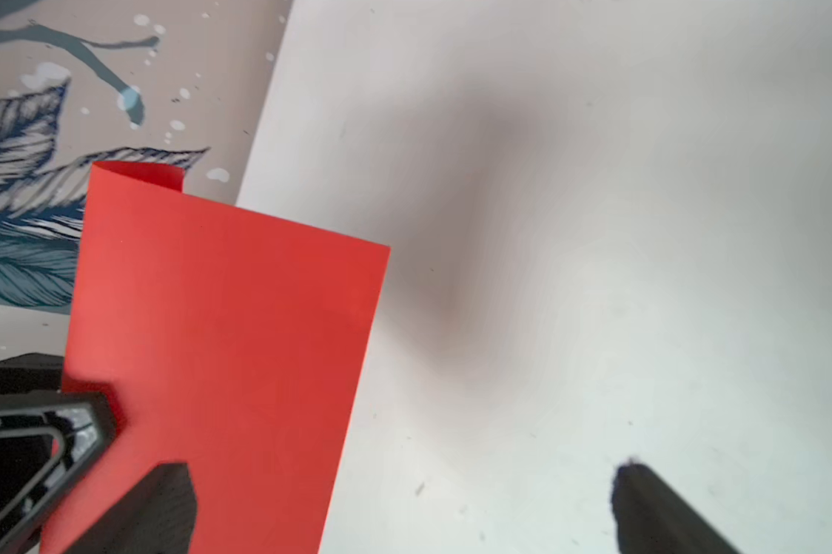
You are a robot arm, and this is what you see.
### How far away is the red paper at x=223, y=302 from the hand's fingertips?
A. 0.132 meters
B. 0.208 meters
C. 0.084 meters
C

